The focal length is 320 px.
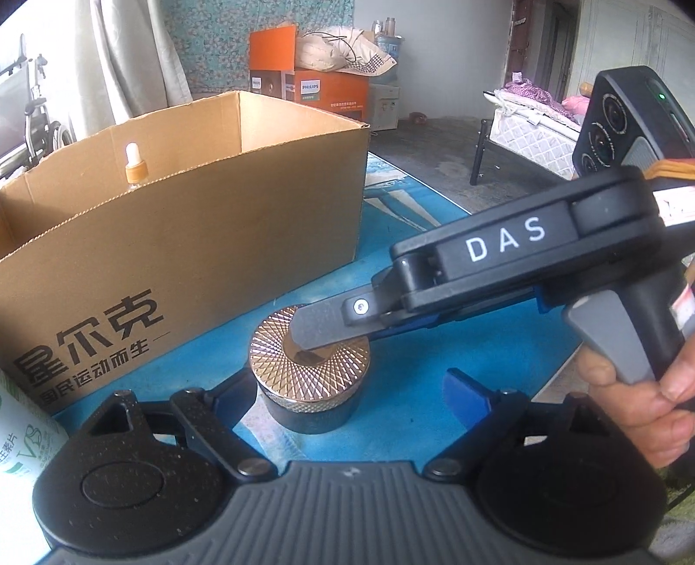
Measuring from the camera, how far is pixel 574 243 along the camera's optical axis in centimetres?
7.0

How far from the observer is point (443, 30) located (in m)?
2.034

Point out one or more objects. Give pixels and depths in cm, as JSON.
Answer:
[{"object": "cardboard box", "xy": [174, 244], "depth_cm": 14.9}]

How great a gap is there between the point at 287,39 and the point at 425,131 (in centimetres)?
152.7

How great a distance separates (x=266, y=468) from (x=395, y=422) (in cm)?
12.0

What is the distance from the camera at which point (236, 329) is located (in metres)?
0.209

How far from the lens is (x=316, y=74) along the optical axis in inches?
45.45

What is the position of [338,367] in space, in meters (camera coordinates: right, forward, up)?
(-0.005, 0.136, -0.031)

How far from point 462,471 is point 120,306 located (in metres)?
0.175

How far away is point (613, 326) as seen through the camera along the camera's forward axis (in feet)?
0.297

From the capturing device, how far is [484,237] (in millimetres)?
82

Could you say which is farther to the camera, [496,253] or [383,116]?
[383,116]

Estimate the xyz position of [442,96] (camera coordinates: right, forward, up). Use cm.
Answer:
(85.8, 252.6, 185.2)

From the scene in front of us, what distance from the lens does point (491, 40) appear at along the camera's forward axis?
7.727 feet

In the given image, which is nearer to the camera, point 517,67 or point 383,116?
point 383,116

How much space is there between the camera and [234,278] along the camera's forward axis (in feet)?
0.632

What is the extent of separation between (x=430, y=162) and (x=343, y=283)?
5.809 feet

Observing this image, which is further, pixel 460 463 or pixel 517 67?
pixel 517 67
